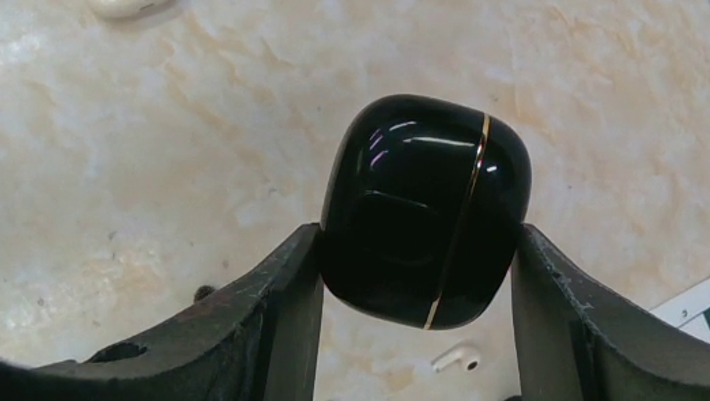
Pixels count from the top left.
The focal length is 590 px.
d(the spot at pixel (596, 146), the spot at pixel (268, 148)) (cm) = 24.8
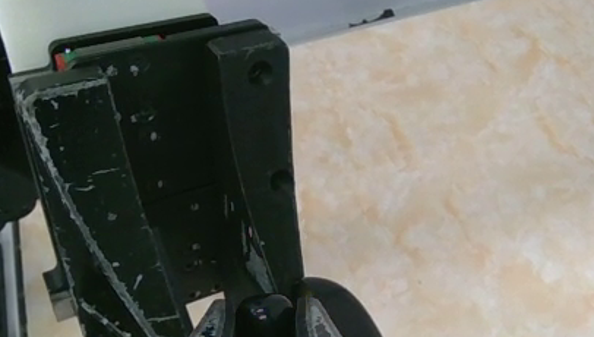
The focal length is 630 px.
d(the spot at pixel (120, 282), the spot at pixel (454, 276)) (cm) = 42.5
